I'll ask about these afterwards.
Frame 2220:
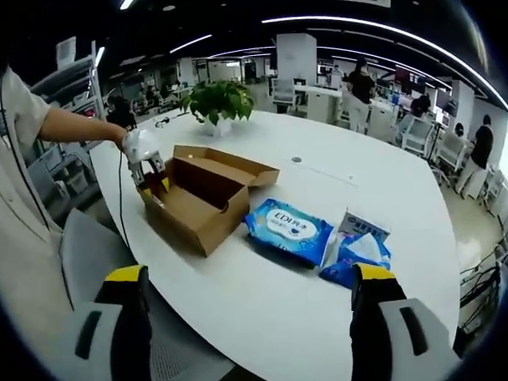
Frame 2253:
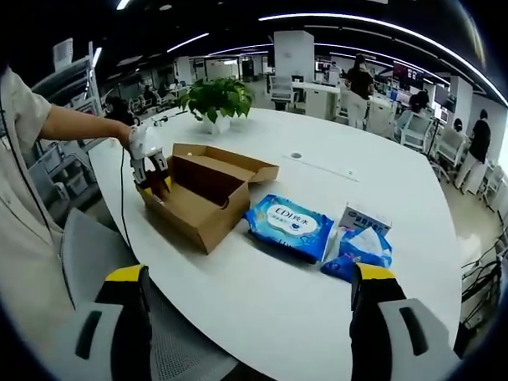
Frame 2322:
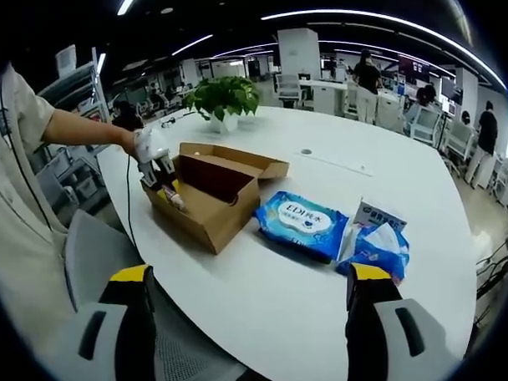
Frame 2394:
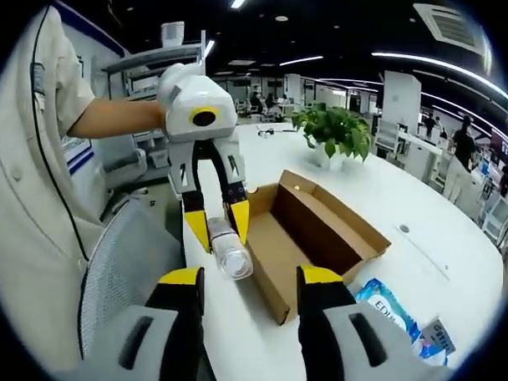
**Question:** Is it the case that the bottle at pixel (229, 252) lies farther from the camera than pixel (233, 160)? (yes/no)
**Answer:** no

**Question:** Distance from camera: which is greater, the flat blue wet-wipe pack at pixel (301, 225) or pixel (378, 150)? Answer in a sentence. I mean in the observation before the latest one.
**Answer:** In terms of distance to the camera, between the flat blue wet-wipe pack at pixel (301, 225) and pixel (378, 150) the larger belongs to pixel (378, 150).

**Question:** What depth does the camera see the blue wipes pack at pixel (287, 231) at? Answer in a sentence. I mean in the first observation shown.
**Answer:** The camera's distance to the blue wipes pack at pixel (287, 231) comes out to 334 mm.

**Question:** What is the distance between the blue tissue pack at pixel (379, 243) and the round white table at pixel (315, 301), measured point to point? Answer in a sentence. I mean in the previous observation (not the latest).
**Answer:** Taking depth into account, the blue tissue pack at pixel (379, 243) and the round white table at pixel (315, 301) are 141 mm apart.

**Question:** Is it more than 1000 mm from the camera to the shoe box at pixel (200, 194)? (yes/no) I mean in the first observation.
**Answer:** no

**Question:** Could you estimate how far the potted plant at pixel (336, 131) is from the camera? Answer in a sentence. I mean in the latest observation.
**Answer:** The potted plant at pixel (336, 131) appears at a camera distance of 619 mm.

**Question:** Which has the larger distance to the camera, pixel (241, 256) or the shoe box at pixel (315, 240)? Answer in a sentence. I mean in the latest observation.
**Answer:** Of pixel (241, 256) and the shoe box at pixel (315, 240), the one with the larger depth is the shoe box at pixel (315, 240).

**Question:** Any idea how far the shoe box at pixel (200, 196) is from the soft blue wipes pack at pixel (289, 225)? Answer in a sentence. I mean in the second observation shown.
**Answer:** The distance from the shoe box at pixel (200, 196) to the soft blue wipes pack at pixel (289, 225) is 267 mm.

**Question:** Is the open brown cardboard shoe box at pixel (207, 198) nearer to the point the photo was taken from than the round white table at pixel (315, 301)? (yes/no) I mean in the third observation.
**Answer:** no

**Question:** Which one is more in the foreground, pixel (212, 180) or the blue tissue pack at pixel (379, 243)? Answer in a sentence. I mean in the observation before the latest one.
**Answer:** Out of pixel (212, 180) and the blue tissue pack at pixel (379, 243), closest to the camera is the blue tissue pack at pixel (379, 243).

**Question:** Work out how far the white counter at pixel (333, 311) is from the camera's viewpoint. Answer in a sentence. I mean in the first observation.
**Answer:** The scene depth at the white counter at pixel (333, 311) is 235 mm.

